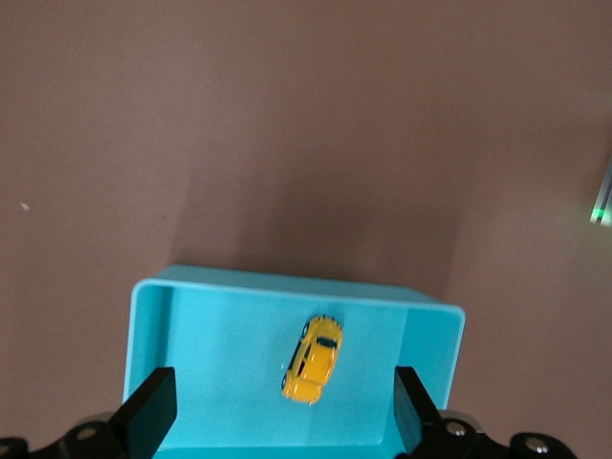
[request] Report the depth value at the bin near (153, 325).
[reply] 372 mm
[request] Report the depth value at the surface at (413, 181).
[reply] 454 mm
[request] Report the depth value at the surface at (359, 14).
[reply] 413 mm
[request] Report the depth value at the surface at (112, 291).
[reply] 396 mm
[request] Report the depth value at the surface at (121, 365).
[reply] 408 mm
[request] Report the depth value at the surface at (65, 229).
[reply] 379 mm
